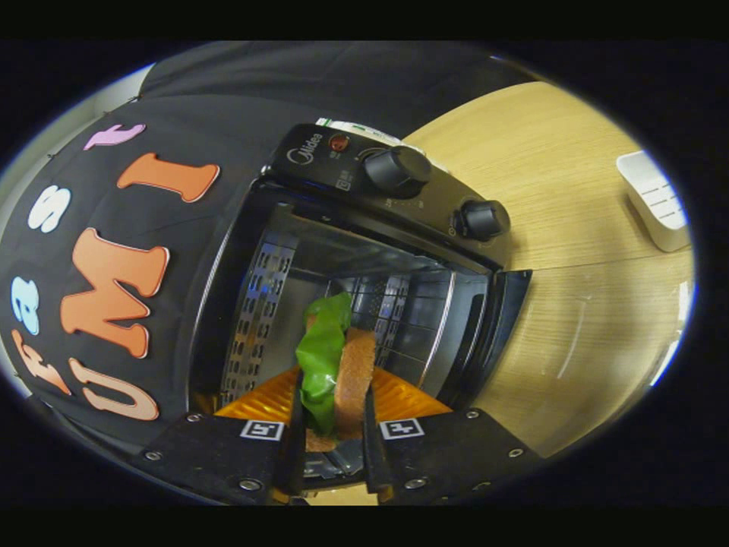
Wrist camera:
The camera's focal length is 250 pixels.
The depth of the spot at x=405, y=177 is 11.8 cm.
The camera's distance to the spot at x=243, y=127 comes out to 51.9 cm.
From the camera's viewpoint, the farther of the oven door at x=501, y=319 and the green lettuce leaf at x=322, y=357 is the oven door.
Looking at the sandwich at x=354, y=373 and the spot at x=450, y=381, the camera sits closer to the sandwich at x=354, y=373.
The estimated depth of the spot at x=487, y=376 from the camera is 15.1 cm.
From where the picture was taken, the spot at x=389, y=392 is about 10.0 cm away.
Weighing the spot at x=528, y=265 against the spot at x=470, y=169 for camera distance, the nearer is the spot at x=528, y=265.
